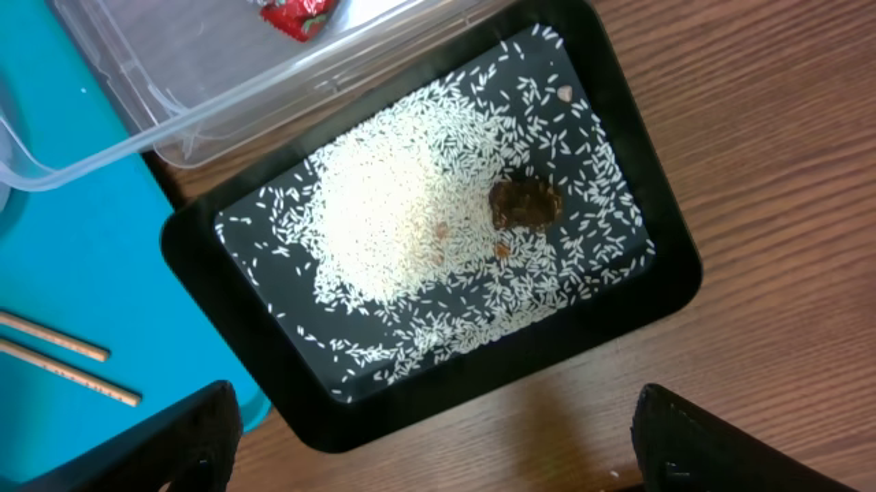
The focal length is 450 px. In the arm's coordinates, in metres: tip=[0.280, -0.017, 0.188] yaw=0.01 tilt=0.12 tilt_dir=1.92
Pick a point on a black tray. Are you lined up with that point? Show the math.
Black tray: pixel (336, 424)
Where the gripper would land: (448, 205)
Offset right in the image ≈ -0.079 m
Offset up in the image ≈ -0.159 m
Image right, in the arm's axes = (cos(yaw), sin(yaw)) = (cos(0.01), sin(0.01)) = (1.000, 0.010)
Image up, in the arm's axes = (-sin(yaw), cos(yaw)) = (-0.010, 1.000)
Move = offset right × image right + offset up × image up = -0.079 × (1.000, 0.010) + (-0.159) × (-0.010, 1.000) = (-0.077, -0.160) m
Goal = tip + move = (0.280, -0.017) + (-0.077, -0.160) = (0.203, -0.177) m
Length of the move = √((-0.077)² + (-0.160)²) = 0.178 m
Lined up (within 0.02 m)? 0.178 ≥ 0.02, so no
